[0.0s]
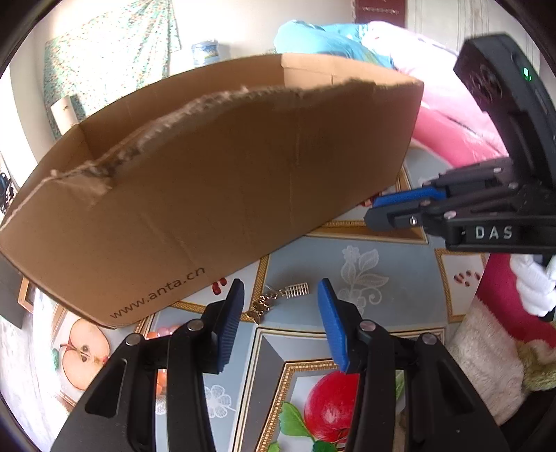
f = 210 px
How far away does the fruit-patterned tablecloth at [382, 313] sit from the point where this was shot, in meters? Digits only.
0.121
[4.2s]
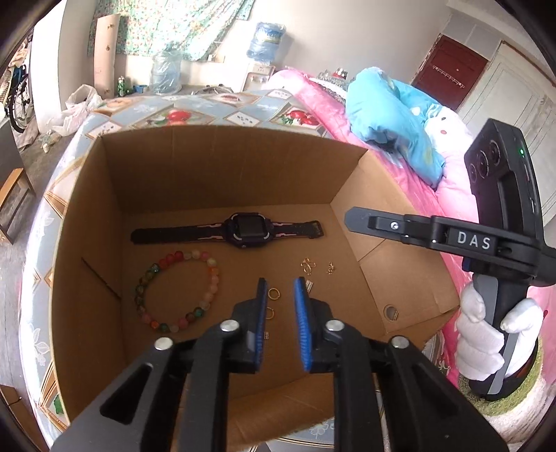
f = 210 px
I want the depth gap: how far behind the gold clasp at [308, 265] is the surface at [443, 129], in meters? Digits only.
0.188
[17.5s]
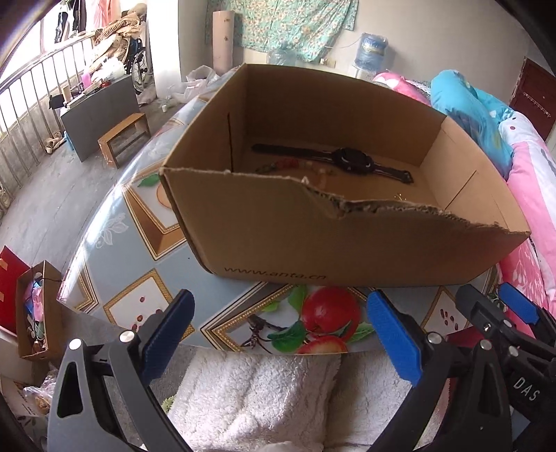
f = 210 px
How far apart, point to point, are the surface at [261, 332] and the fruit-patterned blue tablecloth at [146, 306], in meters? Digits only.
0.101
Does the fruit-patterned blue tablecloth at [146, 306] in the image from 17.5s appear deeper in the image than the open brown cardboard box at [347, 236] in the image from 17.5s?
Yep
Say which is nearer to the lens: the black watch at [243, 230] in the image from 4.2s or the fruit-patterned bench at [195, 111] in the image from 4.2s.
black watch
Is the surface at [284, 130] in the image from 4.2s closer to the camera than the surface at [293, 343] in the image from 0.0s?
Nope
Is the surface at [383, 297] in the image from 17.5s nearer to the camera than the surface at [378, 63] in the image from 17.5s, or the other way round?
surface at [383, 297] in the image from 17.5s
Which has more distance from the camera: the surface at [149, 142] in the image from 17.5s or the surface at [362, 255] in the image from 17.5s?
surface at [149, 142] in the image from 17.5s
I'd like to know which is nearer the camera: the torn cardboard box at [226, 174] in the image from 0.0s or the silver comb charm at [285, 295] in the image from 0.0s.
torn cardboard box
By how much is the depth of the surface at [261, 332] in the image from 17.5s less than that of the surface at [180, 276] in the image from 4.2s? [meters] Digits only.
0.039
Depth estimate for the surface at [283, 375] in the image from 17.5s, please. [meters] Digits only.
0.149
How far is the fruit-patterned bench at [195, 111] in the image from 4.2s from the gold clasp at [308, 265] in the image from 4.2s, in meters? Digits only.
0.373
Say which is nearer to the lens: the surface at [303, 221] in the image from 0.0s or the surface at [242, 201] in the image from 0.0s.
surface at [242, 201] in the image from 0.0s
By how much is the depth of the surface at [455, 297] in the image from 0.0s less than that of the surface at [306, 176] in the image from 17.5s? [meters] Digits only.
0.127
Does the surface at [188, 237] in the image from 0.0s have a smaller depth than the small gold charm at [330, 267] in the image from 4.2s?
Yep
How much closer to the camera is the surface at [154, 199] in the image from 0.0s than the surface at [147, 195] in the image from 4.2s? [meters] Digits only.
0.119
